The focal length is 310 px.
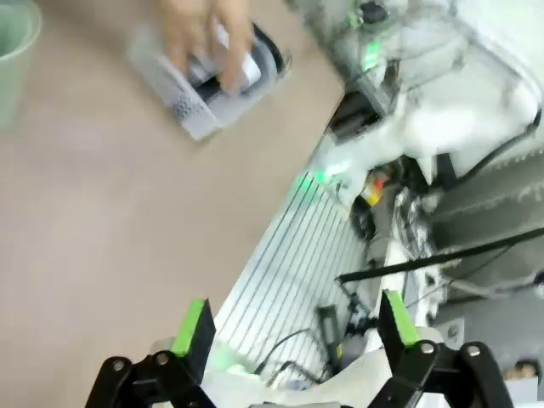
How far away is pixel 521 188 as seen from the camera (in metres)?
2.50

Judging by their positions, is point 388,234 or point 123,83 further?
point 388,234

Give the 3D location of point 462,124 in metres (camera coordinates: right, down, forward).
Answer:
(0.514, -0.228, 0.703)

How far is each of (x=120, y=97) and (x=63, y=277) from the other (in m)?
0.27

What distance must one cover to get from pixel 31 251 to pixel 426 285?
137.6 cm

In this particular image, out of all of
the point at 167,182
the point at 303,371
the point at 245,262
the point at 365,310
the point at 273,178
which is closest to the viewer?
the point at 167,182

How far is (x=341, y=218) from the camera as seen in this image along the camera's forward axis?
1.04m

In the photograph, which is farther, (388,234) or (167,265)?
(388,234)

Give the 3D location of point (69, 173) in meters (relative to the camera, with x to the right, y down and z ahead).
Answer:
(-0.254, -0.044, 0.325)

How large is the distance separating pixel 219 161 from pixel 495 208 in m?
3.23

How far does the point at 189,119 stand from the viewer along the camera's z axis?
1.513 feet

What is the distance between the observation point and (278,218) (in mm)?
808

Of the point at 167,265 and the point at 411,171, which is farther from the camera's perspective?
the point at 411,171

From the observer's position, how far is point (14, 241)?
255 mm

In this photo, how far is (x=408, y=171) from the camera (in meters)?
2.42

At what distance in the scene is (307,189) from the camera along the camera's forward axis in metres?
0.93

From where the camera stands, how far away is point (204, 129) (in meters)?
0.46

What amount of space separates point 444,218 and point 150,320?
3420 mm

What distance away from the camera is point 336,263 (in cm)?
94.2

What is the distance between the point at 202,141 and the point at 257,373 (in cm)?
48.4

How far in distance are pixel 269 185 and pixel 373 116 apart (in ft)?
5.77

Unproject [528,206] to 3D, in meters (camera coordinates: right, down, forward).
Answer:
(2.557, -0.020, 2.328)

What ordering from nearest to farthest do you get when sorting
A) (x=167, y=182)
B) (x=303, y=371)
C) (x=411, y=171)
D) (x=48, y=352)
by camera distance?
1. (x=48, y=352)
2. (x=167, y=182)
3. (x=303, y=371)
4. (x=411, y=171)
